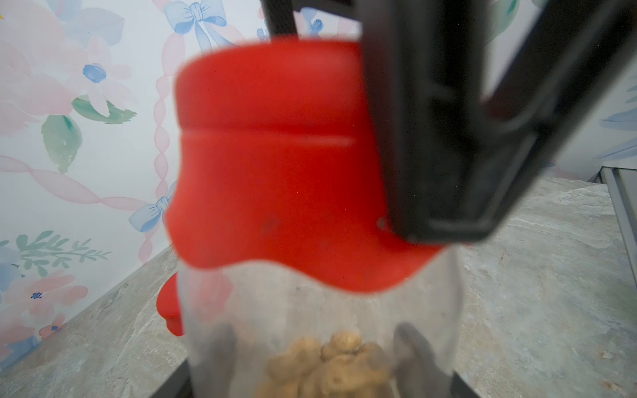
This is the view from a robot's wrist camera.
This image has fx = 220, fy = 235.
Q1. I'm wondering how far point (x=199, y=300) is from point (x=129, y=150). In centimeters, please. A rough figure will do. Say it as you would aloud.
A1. fifty centimetres

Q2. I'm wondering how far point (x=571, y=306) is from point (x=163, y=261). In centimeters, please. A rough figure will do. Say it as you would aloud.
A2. sixty-seven centimetres

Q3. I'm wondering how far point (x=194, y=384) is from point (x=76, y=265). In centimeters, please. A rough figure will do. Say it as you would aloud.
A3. fifty-six centimetres

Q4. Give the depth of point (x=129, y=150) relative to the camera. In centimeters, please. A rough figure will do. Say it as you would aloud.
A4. forty-five centimetres

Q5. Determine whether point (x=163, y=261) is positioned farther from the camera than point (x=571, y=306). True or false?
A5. true

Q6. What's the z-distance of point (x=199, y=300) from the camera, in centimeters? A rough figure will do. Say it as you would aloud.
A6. nine centimetres

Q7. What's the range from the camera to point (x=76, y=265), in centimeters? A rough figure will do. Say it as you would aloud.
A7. forty-two centimetres

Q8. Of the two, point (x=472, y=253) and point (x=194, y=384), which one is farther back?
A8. point (x=472, y=253)

